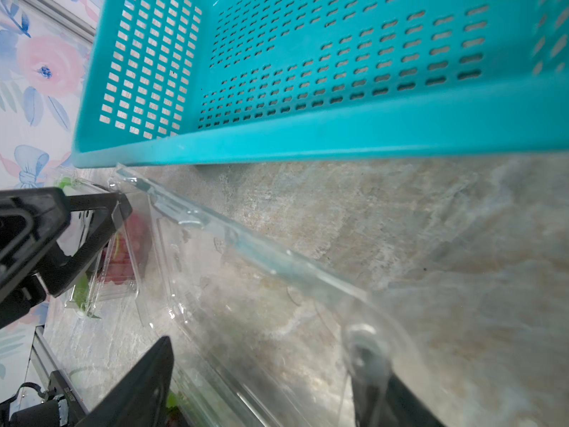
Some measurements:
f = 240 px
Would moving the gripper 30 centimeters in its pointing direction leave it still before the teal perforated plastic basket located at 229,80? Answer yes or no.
No

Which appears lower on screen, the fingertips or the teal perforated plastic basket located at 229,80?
In the photo, the fingertips appear lower than the teal perforated plastic basket located at 229,80.

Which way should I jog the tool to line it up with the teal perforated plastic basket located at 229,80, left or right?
I'm going with left.

